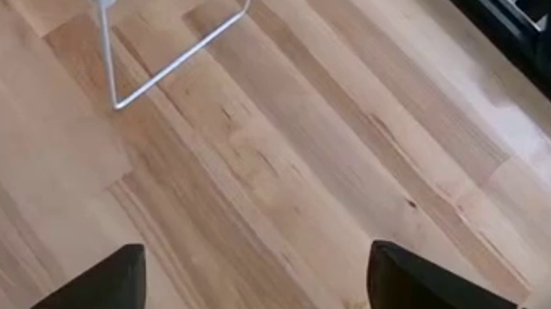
(1) Range to point (x=326, y=76)?
Solution: 0.394m
(2) How much deeper does point (x=478, y=8) sit in the image than point (x=39, y=20)?
Solution: 0.066m
(3) Please report the distance between the lens and point (x=538, y=59).
Solution: 0.413m
(4) What is the depth value of point (x=490, y=264)?
Solution: 0.370m
(5) What's the z-distance of point (x=73, y=41) from the camera?
Solution: 0.363m
(6) In this picture, how far from the camera is point (x=399, y=59)?
Solution: 0.411m
(7) Distance between point (x=73, y=41) and point (x=538, y=59) please
Solution: 0.339m
